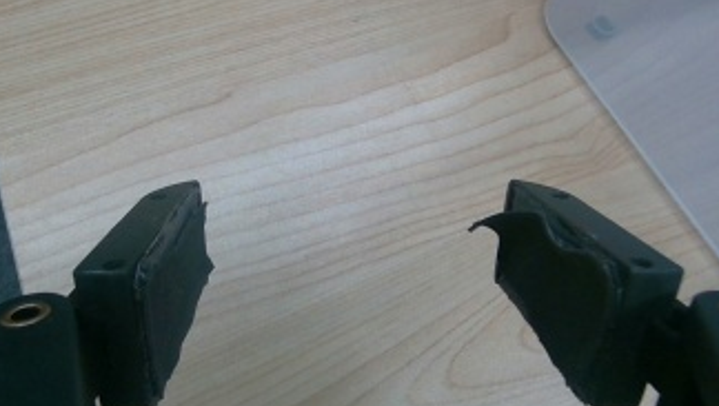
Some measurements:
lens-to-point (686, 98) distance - 22.2cm
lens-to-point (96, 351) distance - 7.1cm
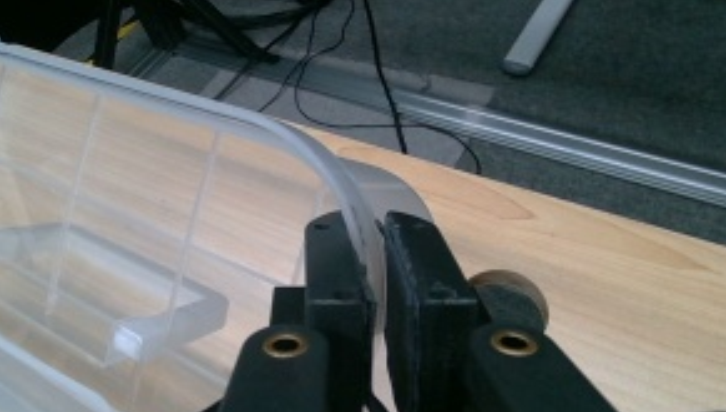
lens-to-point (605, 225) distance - 33.1cm
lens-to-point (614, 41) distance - 138.0cm
